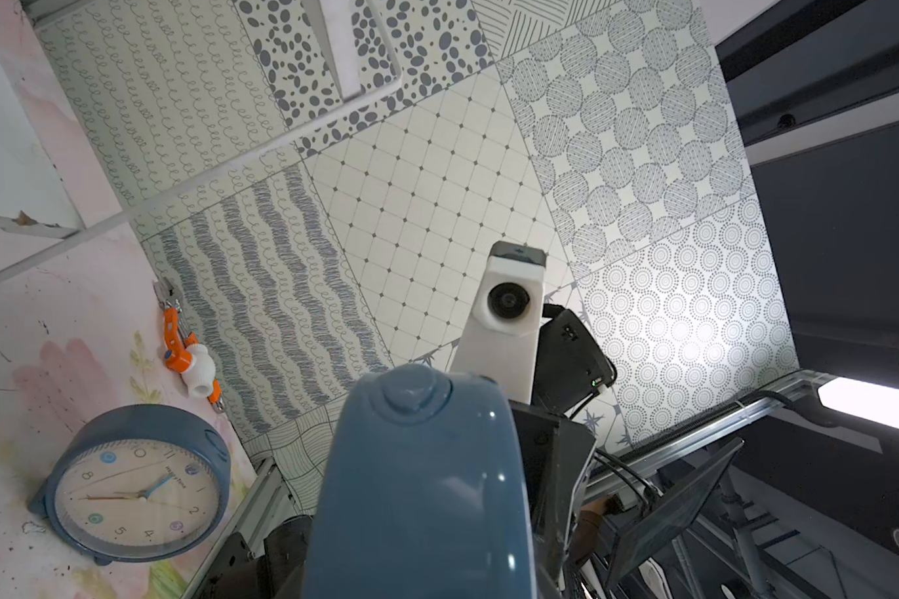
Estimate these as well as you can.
Compared to 6 cm, is the round blue plastic clock @ column 132, row 493 wider?
Yes
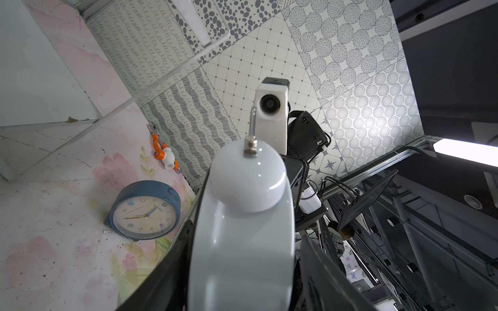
Compared to 7 cm, is the blue clock @ column 144, row 215 wider?
Yes
